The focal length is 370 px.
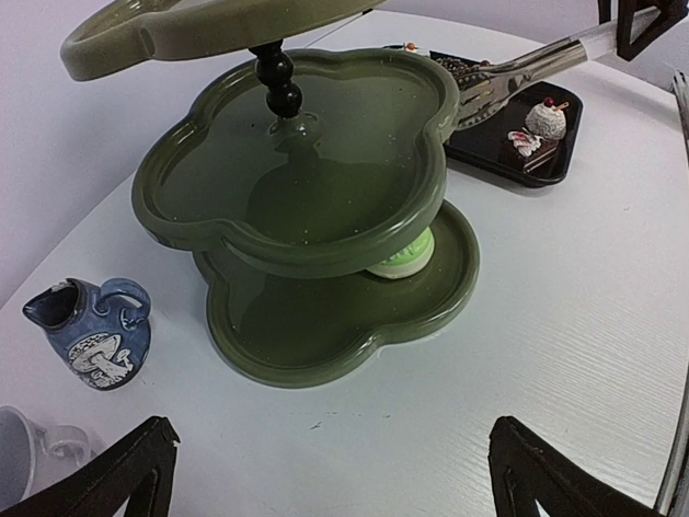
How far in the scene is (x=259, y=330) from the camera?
304mm

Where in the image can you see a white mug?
(22, 460)

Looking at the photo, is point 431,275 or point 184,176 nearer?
point 184,176

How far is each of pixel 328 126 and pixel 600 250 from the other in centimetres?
28.8

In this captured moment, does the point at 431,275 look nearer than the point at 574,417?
No

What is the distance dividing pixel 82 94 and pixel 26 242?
21.7 centimetres

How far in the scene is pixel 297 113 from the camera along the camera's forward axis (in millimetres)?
232

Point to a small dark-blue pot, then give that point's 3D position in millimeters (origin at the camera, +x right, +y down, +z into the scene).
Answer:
(94, 329), at (-203, 59, 253)

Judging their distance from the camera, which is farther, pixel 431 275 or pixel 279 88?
pixel 431 275

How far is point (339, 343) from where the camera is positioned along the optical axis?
28.9cm

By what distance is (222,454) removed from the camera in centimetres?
24.8

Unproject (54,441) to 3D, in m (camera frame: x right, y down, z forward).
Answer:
(-0.194, 0.126, 0.176)

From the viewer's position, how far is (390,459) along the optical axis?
0.775ft

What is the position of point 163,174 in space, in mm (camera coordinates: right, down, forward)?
(-133, -61, 247)

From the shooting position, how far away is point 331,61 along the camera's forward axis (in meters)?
0.286

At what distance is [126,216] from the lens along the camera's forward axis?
42.3 cm

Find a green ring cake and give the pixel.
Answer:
(405, 256)

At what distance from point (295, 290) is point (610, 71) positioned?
2.307ft

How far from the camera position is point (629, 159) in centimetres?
38.2

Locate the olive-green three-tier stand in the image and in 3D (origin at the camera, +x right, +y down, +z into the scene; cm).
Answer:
(324, 357), at (-1.5, 7.7, 28.3)

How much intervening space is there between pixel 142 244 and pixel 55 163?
18.8cm

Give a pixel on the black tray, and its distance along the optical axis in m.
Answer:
(487, 148), 0.413 m
